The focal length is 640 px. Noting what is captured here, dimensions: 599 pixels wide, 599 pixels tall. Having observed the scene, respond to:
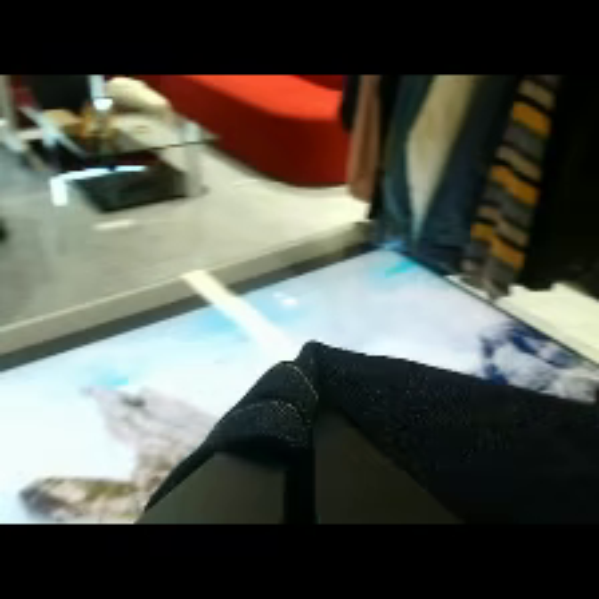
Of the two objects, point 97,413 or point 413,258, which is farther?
point 413,258

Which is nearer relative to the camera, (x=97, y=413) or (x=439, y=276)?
(x=97, y=413)

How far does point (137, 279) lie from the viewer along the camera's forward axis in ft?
4.471

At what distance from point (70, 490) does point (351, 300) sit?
654 millimetres

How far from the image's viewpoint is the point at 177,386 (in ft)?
3.481

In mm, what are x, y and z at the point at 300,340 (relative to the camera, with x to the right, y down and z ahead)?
(39, 57, 1173)

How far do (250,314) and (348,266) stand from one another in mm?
286

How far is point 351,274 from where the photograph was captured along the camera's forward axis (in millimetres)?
1380

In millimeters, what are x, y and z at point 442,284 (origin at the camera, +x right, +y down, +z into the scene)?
(344, -53, 1353)

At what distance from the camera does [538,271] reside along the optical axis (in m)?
1.171

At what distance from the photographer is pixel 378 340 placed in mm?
1176

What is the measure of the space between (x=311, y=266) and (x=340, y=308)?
6.92 inches

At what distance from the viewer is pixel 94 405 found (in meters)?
1.021

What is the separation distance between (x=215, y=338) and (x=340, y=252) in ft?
1.386

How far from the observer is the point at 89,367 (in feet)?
3.604

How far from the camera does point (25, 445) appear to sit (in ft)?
3.100

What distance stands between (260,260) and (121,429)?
0.559 m

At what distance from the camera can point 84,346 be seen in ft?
3.767

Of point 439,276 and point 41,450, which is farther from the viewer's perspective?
point 439,276

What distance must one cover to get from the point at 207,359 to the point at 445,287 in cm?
53.7

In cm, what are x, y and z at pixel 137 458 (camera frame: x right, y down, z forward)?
(-20.5, 21.5, 92.9)
